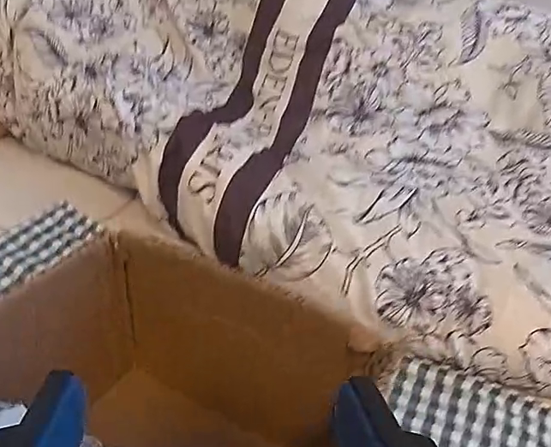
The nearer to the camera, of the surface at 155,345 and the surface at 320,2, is the surface at 155,345.
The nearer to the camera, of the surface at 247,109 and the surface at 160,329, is the surface at 160,329.
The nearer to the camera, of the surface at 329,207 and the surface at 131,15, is the surface at 329,207.
